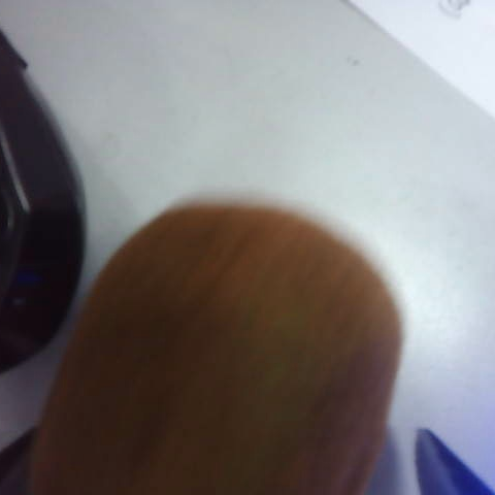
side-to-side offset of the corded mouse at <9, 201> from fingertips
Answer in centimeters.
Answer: 3.1 cm left.
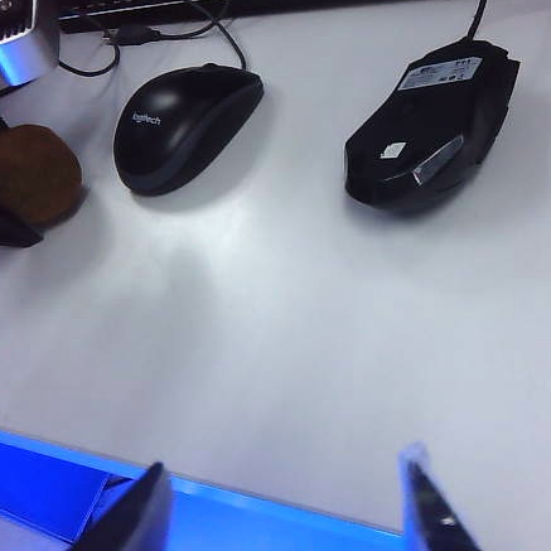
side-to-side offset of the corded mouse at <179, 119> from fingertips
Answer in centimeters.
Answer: 8.5 cm left.
